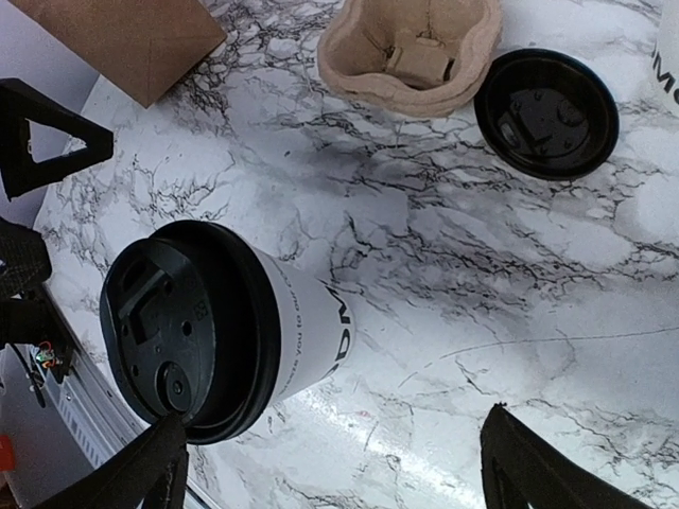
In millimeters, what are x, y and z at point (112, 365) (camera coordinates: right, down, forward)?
(-91, 47, 129)

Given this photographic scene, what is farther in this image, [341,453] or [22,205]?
[22,205]

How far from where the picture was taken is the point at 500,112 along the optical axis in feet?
0.655

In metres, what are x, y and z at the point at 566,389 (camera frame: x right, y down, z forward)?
(0.130, 0.076, 0.164)

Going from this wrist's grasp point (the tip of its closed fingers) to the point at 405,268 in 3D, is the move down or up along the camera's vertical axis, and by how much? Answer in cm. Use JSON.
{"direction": "up", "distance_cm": 4.1}

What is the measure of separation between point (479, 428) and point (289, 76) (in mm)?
294

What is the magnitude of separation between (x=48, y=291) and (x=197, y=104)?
1.144 feet

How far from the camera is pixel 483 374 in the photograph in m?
0.186

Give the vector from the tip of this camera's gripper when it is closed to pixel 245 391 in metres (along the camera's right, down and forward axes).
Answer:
(-0.029, -0.005, 0.020)

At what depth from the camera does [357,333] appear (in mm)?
219

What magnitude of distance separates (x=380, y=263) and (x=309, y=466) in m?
0.144

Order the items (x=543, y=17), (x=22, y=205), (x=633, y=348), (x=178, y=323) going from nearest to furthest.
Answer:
1. (x=178, y=323)
2. (x=633, y=348)
3. (x=543, y=17)
4. (x=22, y=205)

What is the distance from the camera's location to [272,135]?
0.913 ft

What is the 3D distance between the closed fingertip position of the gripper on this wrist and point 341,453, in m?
0.139

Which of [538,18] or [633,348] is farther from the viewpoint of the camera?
[538,18]

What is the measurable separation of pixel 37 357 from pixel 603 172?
58.1 cm

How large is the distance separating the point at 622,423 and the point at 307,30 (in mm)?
377

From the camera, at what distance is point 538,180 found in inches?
7.52

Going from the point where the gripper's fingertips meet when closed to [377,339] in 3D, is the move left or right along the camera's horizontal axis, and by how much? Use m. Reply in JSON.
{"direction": "right", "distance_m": 0.027}

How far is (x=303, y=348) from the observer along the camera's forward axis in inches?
5.59

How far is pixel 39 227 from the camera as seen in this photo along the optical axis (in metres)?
0.463

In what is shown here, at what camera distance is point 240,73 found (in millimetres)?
311

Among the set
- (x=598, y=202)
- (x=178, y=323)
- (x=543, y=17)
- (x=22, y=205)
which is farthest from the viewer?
(x=22, y=205)

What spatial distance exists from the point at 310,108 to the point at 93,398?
0.375 m

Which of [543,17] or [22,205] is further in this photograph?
[22,205]

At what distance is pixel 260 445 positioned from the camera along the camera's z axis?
23.4 cm

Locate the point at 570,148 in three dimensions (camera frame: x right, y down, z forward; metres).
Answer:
(0.144, -0.062, 0.182)
